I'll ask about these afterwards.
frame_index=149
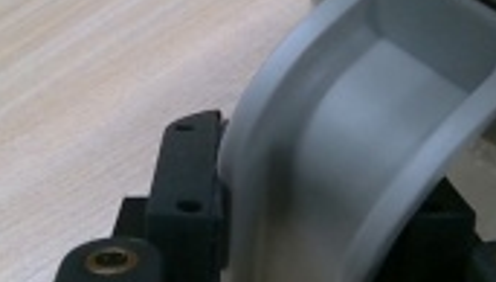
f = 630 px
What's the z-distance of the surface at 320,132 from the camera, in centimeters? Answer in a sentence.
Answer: The distance between the lens and the surface at 320,132 is 8 centimeters.
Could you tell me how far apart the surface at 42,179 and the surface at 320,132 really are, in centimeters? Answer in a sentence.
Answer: The direct distance between the surface at 42,179 and the surface at 320,132 works out to 11 centimeters.
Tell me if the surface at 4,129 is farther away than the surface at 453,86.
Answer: yes
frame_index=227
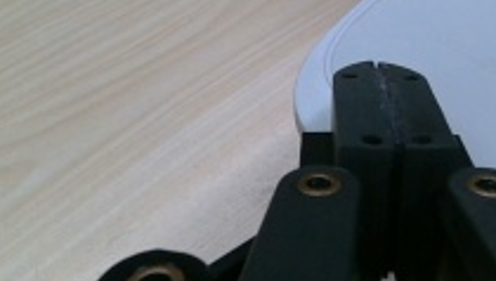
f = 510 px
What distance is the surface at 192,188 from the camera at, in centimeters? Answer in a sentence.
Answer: The camera is separated from the surface at 192,188 by 24 centimeters.
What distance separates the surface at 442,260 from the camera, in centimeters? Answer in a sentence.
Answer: The picture puts the surface at 442,260 at a depth of 8 centimeters.
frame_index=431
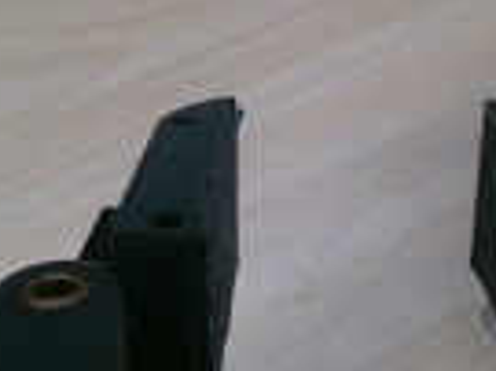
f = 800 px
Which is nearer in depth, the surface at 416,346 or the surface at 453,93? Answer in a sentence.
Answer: The surface at 416,346 and the surface at 453,93 differ in depth, and the closer of them is the surface at 416,346.
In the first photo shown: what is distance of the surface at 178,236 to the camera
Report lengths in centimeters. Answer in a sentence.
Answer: Measured from the camera, the surface at 178,236 is 8 centimeters away.
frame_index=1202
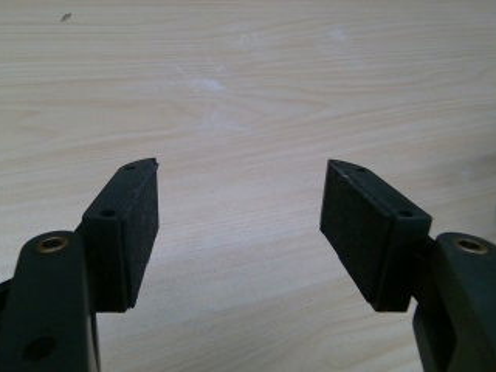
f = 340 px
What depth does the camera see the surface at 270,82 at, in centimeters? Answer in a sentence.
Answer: The picture puts the surface at 270,82 at a depth of 28 centimeters.
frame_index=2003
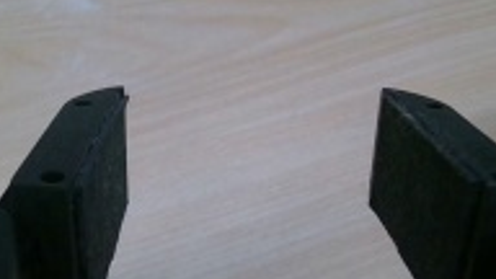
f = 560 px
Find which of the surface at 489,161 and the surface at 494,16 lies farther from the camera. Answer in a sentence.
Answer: In terms of distance to the camera, between the surface at 489,161 and the surface at 494,16 the larger belongs to the surface at 494,16.
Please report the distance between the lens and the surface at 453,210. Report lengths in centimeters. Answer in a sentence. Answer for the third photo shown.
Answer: The surface at 453,210 is at a depth of 24 centimeters.
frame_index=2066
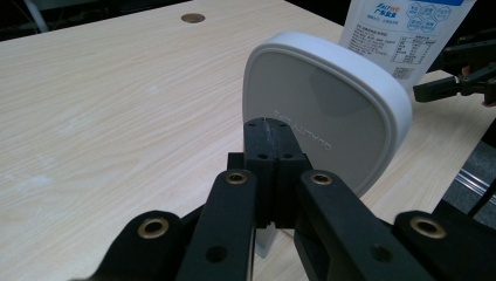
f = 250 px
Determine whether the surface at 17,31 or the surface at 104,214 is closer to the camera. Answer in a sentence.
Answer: Weighing the surface at 17,31 against the surface at 104,214 for camera distance, the nearer is the surface at 104,214.
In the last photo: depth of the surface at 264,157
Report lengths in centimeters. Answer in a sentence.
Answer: The camera sees the surface at 264,157 at a depth of 9 centimeters.
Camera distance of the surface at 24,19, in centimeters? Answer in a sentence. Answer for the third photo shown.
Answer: The estimated depth of the surface at 24,19 from the camera is 28 centimeters.
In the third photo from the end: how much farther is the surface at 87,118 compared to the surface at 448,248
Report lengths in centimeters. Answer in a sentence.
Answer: The range offset of the surface at 87,118 beyond the surface at 448,248 is 14 centimeters.
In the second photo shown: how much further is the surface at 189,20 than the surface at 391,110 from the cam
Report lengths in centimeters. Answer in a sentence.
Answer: Relative to the camera, the surface at 189,20 is deeper than the surface at 391,110 by 21 centimeters.
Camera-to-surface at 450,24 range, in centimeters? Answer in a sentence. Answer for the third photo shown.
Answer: The depth of the surface at 450,24 is 29 centimeters.
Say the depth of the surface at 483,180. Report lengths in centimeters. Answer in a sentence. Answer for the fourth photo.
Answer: From the look of it, the surface at 483,180 is 26 centimeters from the camera.
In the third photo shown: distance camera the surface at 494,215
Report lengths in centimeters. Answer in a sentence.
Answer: Relative to the camera, the surface at 494,215 sits at a depth of 11 centimeters.
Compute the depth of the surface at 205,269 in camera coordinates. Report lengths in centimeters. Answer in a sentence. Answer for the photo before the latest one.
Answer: The surface at 205,269 lies at roughly 18 centimeters from the camera.
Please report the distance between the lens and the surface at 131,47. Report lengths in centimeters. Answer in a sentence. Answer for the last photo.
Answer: The z-distance from the camera to the surface at 131,47 is 43 centimeters.
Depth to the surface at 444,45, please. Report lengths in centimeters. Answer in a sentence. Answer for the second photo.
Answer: The surface at 444,45 sits 12 centimeters from the camera.
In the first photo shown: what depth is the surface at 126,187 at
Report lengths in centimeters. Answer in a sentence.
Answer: The surface at 126,187 has a depth from the camera of 17 centimeters.
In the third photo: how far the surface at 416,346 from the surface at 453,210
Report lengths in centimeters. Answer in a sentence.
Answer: The real-world distance between the surface at 416,346 and the surface at 453,210 is approximately 5 centimeters.
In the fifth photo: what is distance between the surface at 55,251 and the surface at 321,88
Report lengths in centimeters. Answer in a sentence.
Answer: The segment joining the surface at 55,251 and the surface at 321,88 has a length of 17 centimeters.
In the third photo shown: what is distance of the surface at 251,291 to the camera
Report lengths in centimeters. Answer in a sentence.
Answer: The z-distance from the camera to the surface at 251,291 is 22 centimeters.
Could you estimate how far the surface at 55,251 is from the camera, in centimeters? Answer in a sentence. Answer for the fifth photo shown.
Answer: The camera sees the surface at 55,251 at a depth of 8 centimeters.
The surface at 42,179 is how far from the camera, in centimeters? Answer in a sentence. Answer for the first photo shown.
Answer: Relative to the camera, the surface at 42,179 sits at a depth of 17 centimeters.
